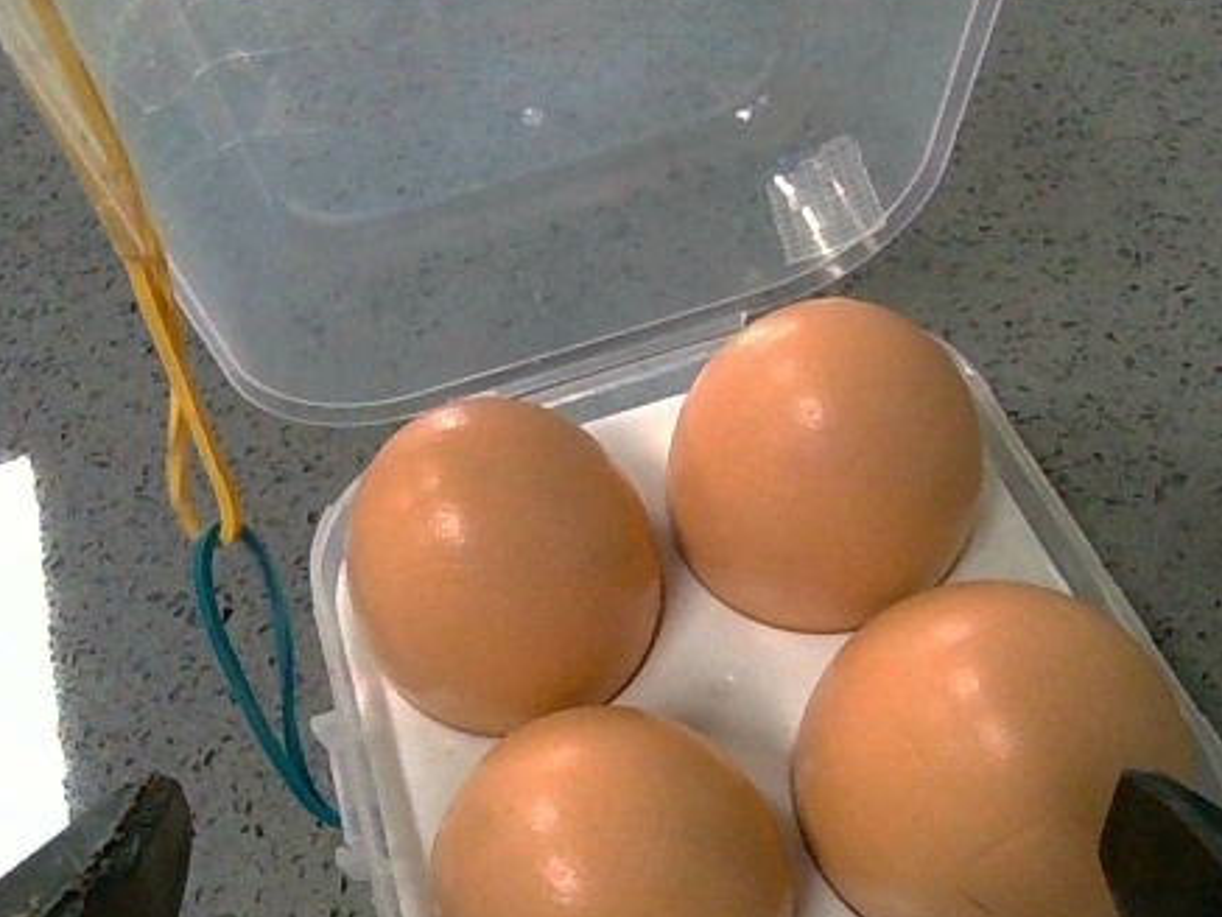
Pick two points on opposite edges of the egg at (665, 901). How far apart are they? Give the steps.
Physical size ~ 3.9 cm
Opposite edges: (432, 901), (792, 901)
Size in pixels = 792 - 432 = 360 px
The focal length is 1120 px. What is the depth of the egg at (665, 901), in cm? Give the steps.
Distance = focal length * physical size / size in pixels = 1120 * 3.9 / 360 = 12.1 cm
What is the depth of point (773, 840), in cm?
12.3
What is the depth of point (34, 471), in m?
0.22
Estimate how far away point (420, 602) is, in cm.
13.2
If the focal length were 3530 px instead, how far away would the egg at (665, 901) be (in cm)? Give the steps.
Distance = focal length * physical size / size in pixels = 3530 * 3.9 / 360 = 38.2 cm
